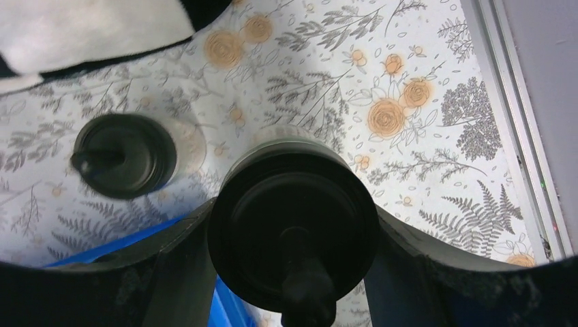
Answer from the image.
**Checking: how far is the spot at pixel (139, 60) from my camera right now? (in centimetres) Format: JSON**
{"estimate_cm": 29.4}

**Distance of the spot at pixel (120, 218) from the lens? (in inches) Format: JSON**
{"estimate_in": 12.3}

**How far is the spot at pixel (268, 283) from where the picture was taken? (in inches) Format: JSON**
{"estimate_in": 4.1}

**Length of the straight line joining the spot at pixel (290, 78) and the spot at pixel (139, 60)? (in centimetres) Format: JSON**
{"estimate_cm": 15.3}

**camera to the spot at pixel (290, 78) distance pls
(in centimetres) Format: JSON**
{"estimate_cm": 30.2}

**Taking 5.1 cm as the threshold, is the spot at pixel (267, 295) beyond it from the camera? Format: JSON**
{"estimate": true}

